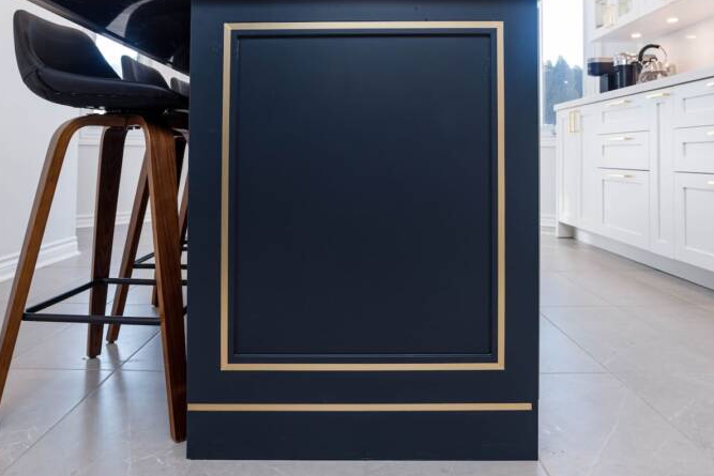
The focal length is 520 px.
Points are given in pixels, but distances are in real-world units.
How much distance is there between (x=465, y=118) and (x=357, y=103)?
22 cm

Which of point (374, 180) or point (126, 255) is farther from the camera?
point (126, 255)

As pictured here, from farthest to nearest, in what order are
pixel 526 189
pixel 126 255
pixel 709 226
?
pixel 709 226 > pixel 126 255 > pixel 526 189

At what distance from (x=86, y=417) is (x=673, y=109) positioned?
2.66 m

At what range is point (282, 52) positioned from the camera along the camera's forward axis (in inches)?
40.7

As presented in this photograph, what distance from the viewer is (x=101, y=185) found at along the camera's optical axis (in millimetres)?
1584

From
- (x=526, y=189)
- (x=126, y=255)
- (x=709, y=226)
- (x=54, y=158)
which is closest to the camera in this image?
(x=526, y=189)

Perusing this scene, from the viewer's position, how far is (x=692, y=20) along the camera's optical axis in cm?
316

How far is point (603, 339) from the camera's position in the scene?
5.73 feet

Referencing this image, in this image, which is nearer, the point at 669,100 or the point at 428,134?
the point at 428,134

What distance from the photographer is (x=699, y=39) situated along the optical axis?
3.16m

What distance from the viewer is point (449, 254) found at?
1.03m

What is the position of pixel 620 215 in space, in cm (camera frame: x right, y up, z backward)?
(162, 14, -305)

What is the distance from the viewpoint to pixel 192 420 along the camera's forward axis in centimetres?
110

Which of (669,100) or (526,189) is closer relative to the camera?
(526,189)

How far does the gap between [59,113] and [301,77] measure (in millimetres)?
2854

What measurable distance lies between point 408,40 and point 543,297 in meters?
1.68

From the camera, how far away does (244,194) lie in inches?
41.6

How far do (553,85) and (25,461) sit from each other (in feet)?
15.7

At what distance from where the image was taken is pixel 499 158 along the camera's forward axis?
1.00 m

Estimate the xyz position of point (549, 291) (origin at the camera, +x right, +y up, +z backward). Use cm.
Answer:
(93, -25, -244)

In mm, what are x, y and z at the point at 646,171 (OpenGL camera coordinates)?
(1595, 364, -2711)

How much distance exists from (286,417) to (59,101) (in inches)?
32.9
